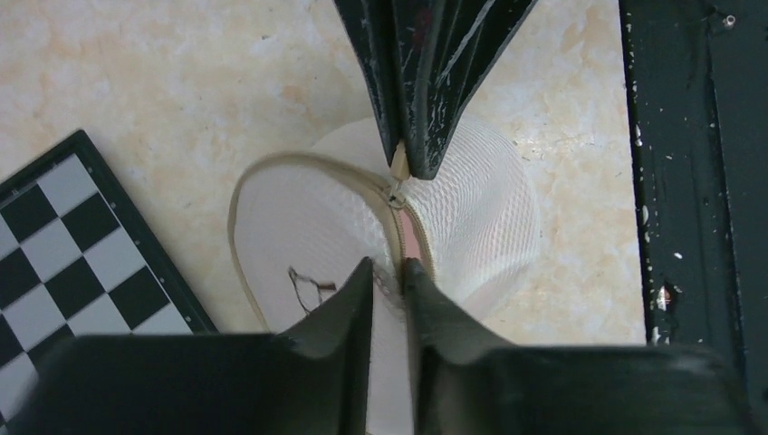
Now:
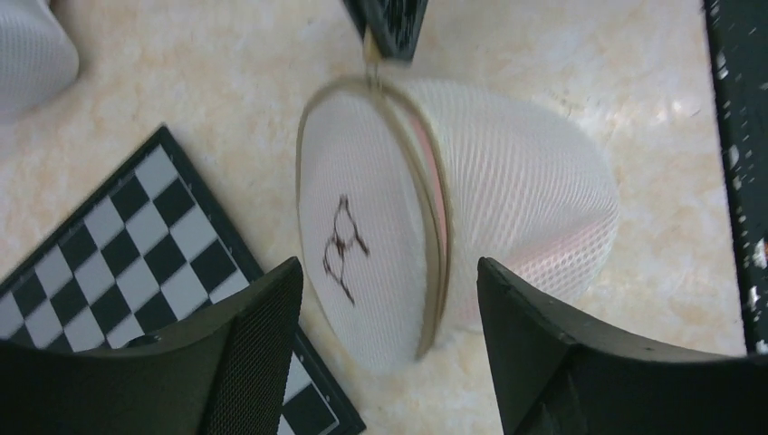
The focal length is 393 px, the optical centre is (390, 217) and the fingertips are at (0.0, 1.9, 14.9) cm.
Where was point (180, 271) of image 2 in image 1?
[94, 303]
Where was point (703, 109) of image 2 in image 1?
[624, 171]
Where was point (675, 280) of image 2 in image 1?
[597, 320]
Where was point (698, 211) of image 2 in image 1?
[618, 259]
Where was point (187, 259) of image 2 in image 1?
[105, 290]
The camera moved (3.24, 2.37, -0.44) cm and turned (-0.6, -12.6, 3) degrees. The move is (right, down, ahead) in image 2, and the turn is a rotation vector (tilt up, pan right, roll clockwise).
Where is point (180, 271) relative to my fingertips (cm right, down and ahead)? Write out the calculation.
Same point in image 1: (94, 303)
Lens distortion: small
With the camera's turn undone = (94, 303) rotated by (0.6, 12.6, -3) degrees = (216, 300)
Shift in x = 216 − 180 = 36 px
Pixels from centre = 216 − 390 = -174 px
Depth = (focal length × move right − pixels from centre × move ahead) / shift = (393 × 3.24 − (-174) × (-0.44)) / 36 = (1273.32 − 76.56) / 36 = 1196.76 / 36 = 33.2 cm
Right of the camera ≈ -18.0 cm
Down from the camera ≈ 4.6 cm
Offset = (right, down, depth) − fingertips = (-18.0, 4.6, 33.2) − (0.0, 1.9, 14.9) = (-18.0, 2.7, 18.3) cm
Between the fingers? no
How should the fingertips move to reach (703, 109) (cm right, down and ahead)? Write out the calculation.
Same point in image 1: (624, 171)
Lens distortion: small
With the camera's turn undone = (624, 171) rotated by (0.6, 12.6, -3) degrees = (758, 141)
Shift in x = 758 − 703 = 55 px
Pixels from centre = 758 − 390 = 368 px
Depth = (focal length × move right − pixels from centre × move ahead) / shift = (393 × 3.24 − 368 × (-0.44)) / 55 = (1273.32 − (-161.92)) / 55 = 1435.24 / 55 = 26.1 cm
Right of the camera ≈ 21.1 cm
Down from the camera ≈ -7.3 cm
Offset = (right, down, depth) − fingertips = (21.1, -7.3, 26.1) − (0.0, 1.9, 14.9) = (21.1, -9.2, 11.2) cm
Between the fingers? no
